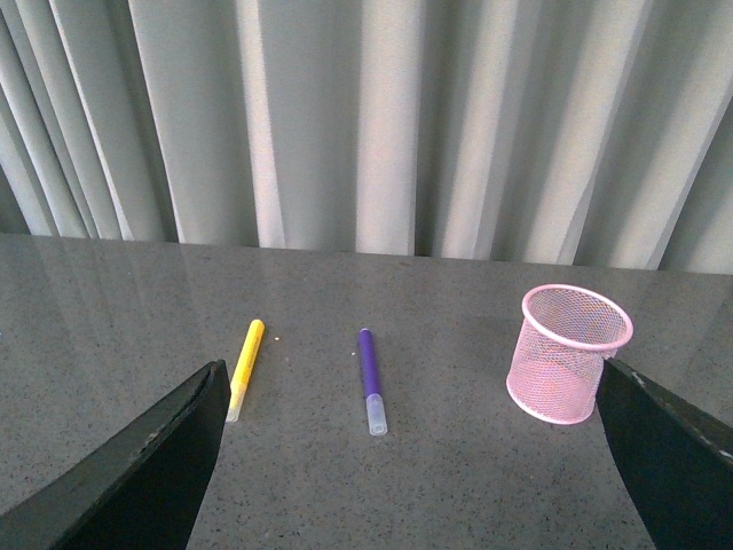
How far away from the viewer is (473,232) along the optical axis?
65.4 cm

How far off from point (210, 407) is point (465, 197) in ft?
1.911

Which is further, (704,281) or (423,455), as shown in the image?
(704,281)

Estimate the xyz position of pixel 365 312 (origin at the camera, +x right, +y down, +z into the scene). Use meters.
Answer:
(0.000, 0.036, 0.551)

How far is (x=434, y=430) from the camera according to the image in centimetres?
39.7

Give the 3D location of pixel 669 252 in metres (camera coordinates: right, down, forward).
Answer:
(0.460, -0.044, 0.687)

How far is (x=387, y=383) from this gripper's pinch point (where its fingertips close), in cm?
35.4

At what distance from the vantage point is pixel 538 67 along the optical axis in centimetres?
55.8

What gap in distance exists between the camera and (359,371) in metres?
0.459

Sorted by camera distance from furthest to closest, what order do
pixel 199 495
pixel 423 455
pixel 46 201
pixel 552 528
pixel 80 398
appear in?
pixel 46 201 → pixel 80 398 → pixel 423 455 → pixel 552 528 → pixel 199 495

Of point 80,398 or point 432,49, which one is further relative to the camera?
point 432,49

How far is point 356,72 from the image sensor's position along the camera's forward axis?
559 mm

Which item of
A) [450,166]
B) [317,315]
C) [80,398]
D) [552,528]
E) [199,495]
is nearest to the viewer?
[199,495]

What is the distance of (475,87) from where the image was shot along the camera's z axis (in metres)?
0.547

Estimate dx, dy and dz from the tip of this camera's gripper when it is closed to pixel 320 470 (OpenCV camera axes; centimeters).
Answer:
(-4.5, 12.7, 25.7)

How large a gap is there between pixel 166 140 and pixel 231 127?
0.088 metres

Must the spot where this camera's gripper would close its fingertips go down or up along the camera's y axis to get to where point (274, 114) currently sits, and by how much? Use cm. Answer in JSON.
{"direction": "up", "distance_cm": 22.8}

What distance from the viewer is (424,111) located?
1.900ft

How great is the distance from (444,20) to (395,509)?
51.9 cm

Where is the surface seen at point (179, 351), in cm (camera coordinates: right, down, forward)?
(-19.6, 7.3, 47.7)

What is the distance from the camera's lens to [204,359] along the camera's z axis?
1.531 ft

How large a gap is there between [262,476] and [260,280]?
30.3 cm

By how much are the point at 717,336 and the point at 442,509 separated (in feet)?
1.398

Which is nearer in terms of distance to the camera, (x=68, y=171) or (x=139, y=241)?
(x=68, y=171)

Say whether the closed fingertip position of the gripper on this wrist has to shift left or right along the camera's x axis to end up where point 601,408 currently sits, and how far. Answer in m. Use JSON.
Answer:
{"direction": "right", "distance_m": 0.042}

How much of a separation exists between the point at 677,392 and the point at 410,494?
0.300 meters

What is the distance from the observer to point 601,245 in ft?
2.270
